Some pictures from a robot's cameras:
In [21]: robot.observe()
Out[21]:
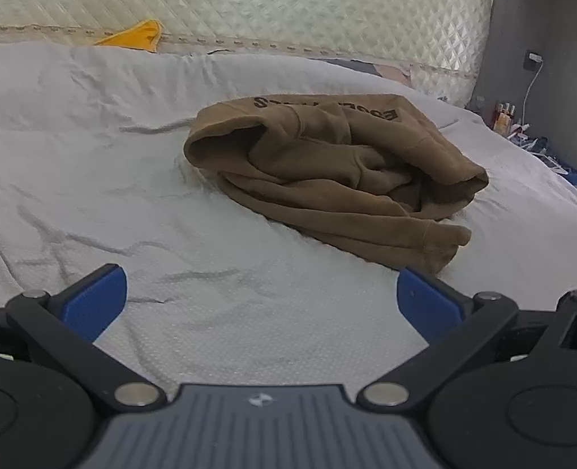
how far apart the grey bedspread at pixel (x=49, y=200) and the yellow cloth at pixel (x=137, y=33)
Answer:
721mm or so.
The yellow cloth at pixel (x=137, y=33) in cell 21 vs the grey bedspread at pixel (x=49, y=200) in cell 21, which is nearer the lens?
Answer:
The grey bedspread is the nearer one.
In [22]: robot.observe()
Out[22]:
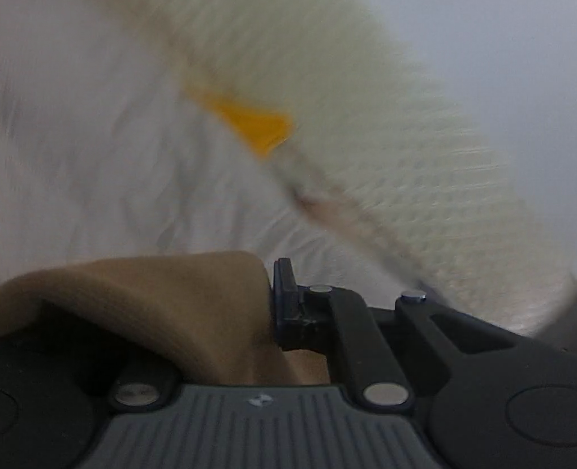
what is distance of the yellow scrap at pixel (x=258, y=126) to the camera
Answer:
Roughly 999mm from the viewpoint.
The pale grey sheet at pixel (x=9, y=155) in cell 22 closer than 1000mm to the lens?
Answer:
Yes.
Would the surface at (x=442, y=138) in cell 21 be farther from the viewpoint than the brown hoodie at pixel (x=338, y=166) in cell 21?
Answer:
Yes.
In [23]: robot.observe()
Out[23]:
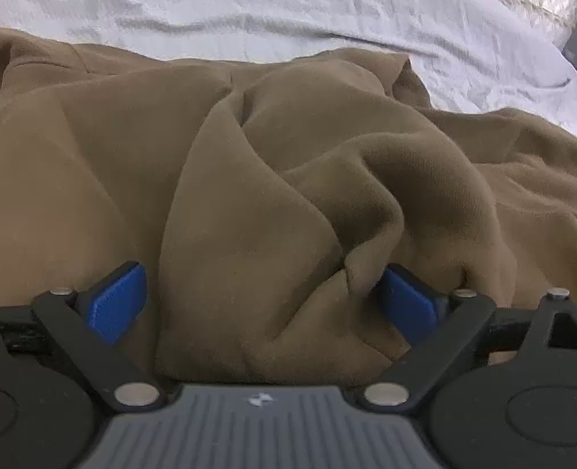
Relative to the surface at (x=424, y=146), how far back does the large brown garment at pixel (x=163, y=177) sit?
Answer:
76mm behind.
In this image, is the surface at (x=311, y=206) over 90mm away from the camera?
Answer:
Yes.
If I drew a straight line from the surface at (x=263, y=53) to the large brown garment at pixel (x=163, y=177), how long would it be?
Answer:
It's about 344mm.
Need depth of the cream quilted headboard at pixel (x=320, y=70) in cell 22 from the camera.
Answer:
Roughly 986mm from the viewpoint.
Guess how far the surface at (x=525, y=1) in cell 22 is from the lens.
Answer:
That's 974mm.
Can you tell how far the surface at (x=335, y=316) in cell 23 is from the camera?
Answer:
It's roughly 123mm from the lens.
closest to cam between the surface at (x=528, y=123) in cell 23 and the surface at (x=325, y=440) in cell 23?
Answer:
The surface at (x=325, y=440) in cell 23, it seems.
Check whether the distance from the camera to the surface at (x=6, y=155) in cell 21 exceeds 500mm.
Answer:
Yes.
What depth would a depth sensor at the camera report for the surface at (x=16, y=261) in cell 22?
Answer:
The surface at (x=16, y=261) in cell 22 sits about 465mm away.
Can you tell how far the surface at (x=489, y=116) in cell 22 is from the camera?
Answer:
Roughly 1151mm.
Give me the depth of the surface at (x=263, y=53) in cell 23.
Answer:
About 489mm from the camera.
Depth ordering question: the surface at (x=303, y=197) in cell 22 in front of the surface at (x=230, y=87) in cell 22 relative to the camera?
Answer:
No.
